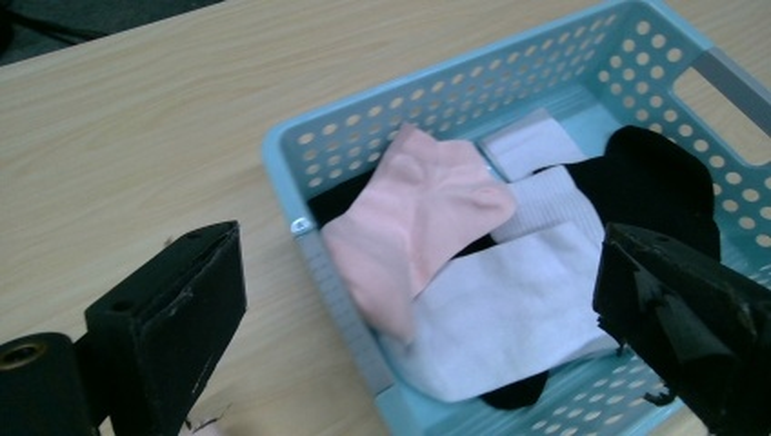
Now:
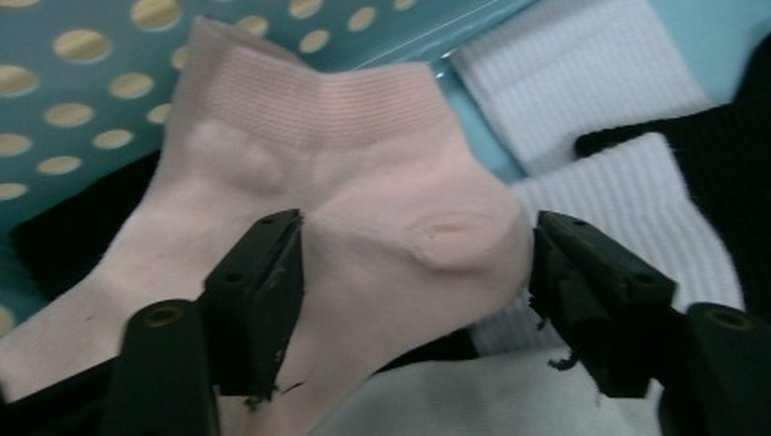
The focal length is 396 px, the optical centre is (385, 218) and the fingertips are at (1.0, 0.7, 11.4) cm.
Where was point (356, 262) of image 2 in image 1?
[450, 205]
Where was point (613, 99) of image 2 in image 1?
[547, 158]
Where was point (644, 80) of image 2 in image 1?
[559, 152]
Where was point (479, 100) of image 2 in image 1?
[491, 159]
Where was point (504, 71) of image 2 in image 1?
[501, 147]
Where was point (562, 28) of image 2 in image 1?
[523, 132]
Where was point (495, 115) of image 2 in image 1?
[498, 164]
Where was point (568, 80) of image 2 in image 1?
[527, 151]
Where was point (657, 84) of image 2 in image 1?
[565, 153]
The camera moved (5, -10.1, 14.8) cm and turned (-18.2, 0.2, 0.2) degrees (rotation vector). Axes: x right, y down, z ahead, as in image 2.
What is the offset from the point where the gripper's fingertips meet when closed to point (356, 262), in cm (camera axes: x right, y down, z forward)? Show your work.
Match in image 1: (450, 205)
Lens distortion: small
With the camera's turn undone = (450, 205) rotated by (18.2, -0.2, -0.2) degrees = (452, 73)
Shift in y = 73 − 262 = -189 px
Pixels from centre = 73 − 218 = -145 px
Depth = (focal length × move down − pixels from centre × move ahead) ÷ shift = (396 × (-10.1) − (-145) × 14.8) ÷ (-189) = (-3999.6 − (-2146)) ÷ (-189) = -1853.6 ÷ (-189) = 9.8 cm
Right of the camera = (x − centre x) × depth ÷ focal length = (356 − 385) × 9.8 ÷ 396 = -0.7 cm
Down from the camera = (y − centre y) × depth ÷ focal length = (262 − 218) × 9.8 ÷ 396 = 1.1 cm
Offset = (right, down, depth) − fingertips = (-0.7, 1.1, 9.8) − (1.0, 0.7, 11.4) = (-1.7, 0.4, -1.6) cm
Between the fingers? yes
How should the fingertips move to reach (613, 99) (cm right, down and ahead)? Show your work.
Match in image 1: (547, 158)
Lens distortion: small
With the camera's turn undone = (547, 158) rotated by (18.2, -0.2, -0.2) degrees = (562, 17)
Shift in y = 17 − 99 = -82 px
Pixels from centre = 17 − 218 = -201 px
Depth = (focal length × move down − pixels from centre × move ahead) ÷ shift = (396 × (-10.1) − (-201) × 14.8) ÷ (-82) = (-3999.6 − (-2974.8)) ÷ (-82) = -1024.8 ÷ (-82) = 12.5 cm
Right of the camera = (x − centre x) × depth ÷ focal length = (613 − 385) × 12.5 ÷ 396 = 7.2 cm
Down from the camera = (y − centre y) × depth ÷ focal length = (99 − 218) × 12.5 ÷ 396 = -3.8 cm
Offset = (right, down, depth) − fingertips = (7.2, -3.8, 12.5) − (1.0, 0.7, 11.4) = (6.2, -4.5, 1.1) cm
Between the fingers? no
